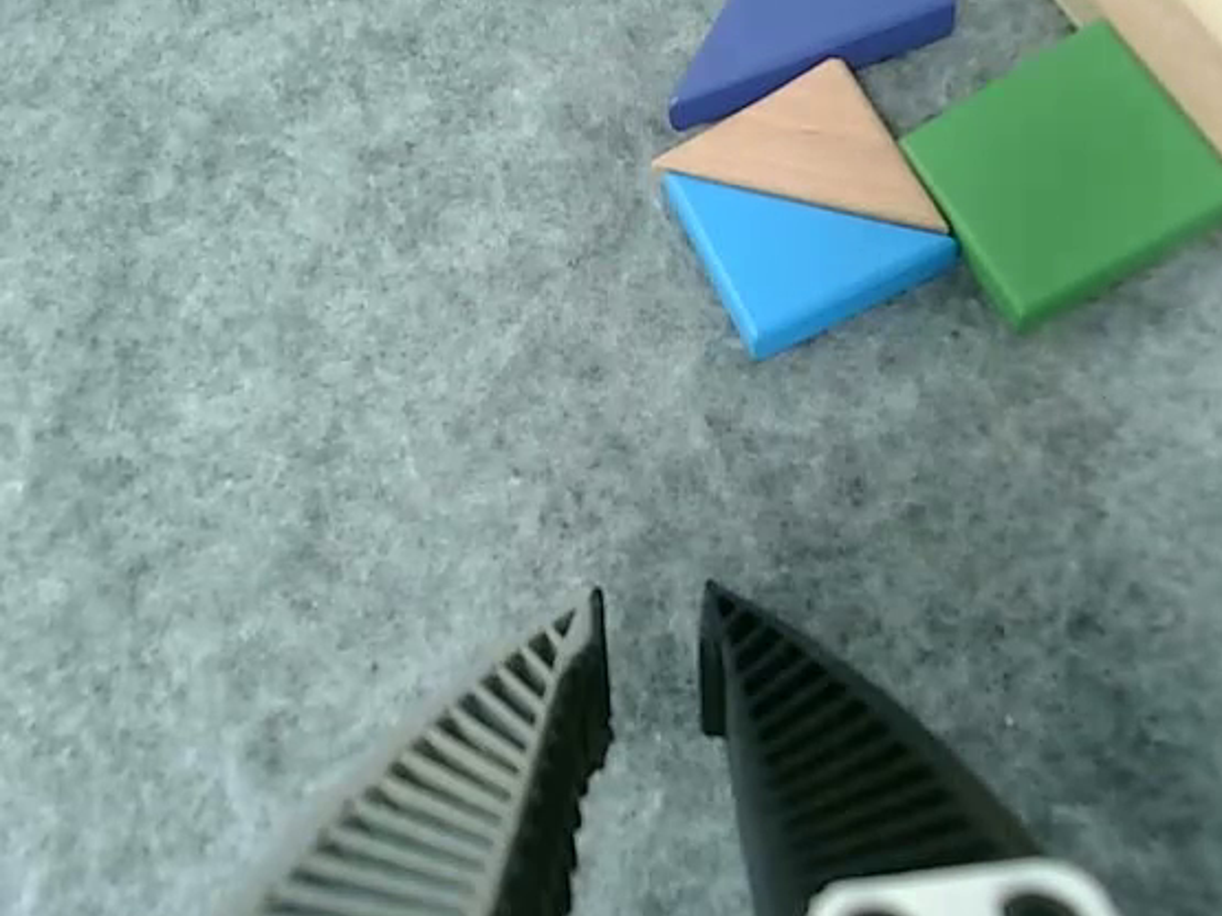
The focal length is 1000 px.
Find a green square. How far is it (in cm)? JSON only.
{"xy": [1066, 168], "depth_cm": 14.6}
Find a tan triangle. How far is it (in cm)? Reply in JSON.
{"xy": [802, 146], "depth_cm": 15.5}
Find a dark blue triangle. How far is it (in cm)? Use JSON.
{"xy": [820, 3], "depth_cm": 16.2}
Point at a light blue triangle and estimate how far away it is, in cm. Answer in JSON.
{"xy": [798, 258], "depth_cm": 15.1}
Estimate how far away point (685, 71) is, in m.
0.171
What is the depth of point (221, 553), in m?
0.166
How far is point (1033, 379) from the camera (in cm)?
15.1
